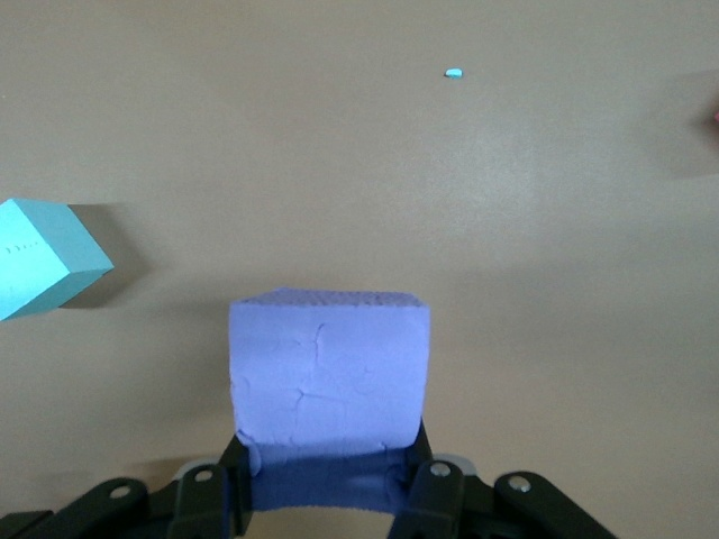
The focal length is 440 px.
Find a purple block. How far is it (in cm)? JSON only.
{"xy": [328, 365], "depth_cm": 12.1}
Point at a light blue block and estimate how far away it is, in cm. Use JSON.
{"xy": [51, 257], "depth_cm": 28.4}
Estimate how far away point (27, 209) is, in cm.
28.7
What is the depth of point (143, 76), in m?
0.333
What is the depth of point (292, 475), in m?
0.127
